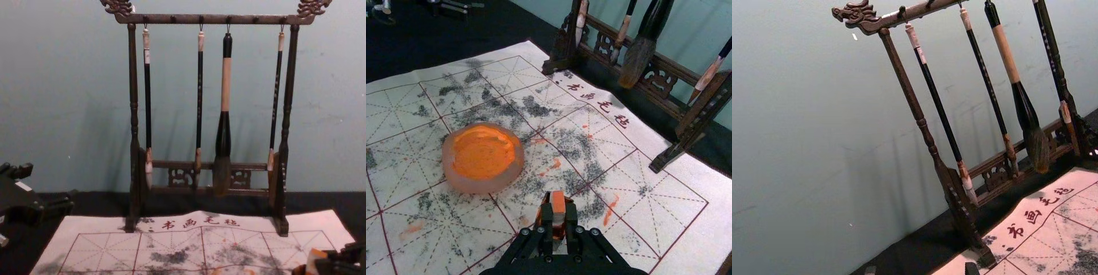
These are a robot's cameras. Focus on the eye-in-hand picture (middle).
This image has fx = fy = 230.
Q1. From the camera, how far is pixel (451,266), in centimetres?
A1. Roughly 19.6 centimetres from the viewpoint.

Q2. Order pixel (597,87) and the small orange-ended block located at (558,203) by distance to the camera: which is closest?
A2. That would be the small orange-ended block located at (558,203).

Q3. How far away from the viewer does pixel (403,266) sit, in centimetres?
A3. Maybe 19.3 centimetres.

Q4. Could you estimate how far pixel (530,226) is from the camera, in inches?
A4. Somewhere near 8.8 inches.

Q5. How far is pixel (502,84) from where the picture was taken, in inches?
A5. Estimated at 15.2 inches.

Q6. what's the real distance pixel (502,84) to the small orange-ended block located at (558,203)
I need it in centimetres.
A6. 28.5 centimetres

